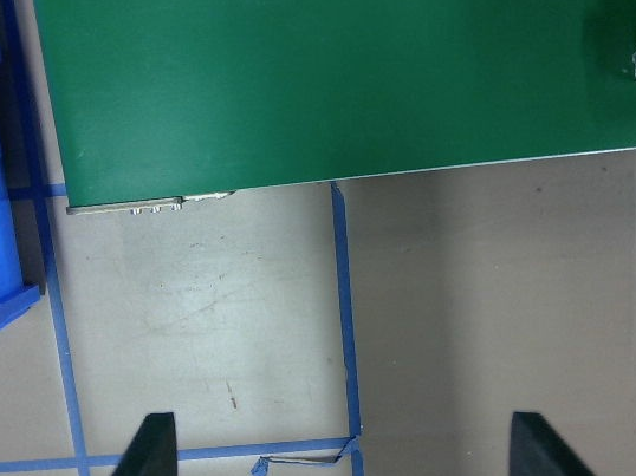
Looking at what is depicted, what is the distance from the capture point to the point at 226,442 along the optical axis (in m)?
0.48

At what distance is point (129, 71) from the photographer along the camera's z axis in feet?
1.17

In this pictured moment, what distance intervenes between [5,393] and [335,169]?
1.139 feet

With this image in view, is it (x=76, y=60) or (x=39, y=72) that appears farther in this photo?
(x=39, y=72)

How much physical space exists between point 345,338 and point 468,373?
10.9 centimetres

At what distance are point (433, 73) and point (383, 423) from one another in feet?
0.96

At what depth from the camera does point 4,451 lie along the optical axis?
1.561ft

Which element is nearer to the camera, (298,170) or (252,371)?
(298,170)

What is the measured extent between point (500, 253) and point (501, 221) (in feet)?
0.09

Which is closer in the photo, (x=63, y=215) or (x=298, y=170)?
(x=298, y=170)

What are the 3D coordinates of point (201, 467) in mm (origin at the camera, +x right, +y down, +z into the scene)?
(-102, 201, 482)

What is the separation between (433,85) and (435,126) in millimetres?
27

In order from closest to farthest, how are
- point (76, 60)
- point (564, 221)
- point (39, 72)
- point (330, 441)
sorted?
point (76, 60), point (39, 72), point (564, 221), point (330, 441)

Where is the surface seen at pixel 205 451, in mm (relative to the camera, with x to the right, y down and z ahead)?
(-98, 186, 480)

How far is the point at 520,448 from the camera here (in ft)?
0.46

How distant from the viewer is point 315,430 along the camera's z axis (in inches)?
18.80

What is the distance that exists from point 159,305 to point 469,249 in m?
0.26

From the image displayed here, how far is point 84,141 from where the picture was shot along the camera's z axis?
0.36 m

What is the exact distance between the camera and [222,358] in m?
0.46

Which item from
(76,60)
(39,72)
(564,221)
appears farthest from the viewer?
(564,221)

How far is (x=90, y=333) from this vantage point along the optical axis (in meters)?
0.46

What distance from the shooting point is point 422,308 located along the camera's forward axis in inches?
18.07

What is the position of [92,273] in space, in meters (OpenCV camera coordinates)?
(-0.185, 0.029, 0.448)
